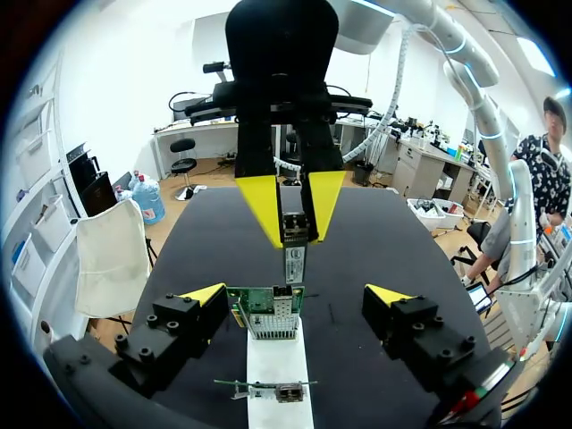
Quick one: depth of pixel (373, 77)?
About 6.8 feet from the camera.
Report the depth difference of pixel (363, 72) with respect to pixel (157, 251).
Approximately 2.6 feet.
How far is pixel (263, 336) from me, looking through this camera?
Somewhere near 0.7 feet.
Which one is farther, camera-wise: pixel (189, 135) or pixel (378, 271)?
Pixel (189, 135) is further.
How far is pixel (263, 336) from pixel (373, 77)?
I'd say 10.6 feet.
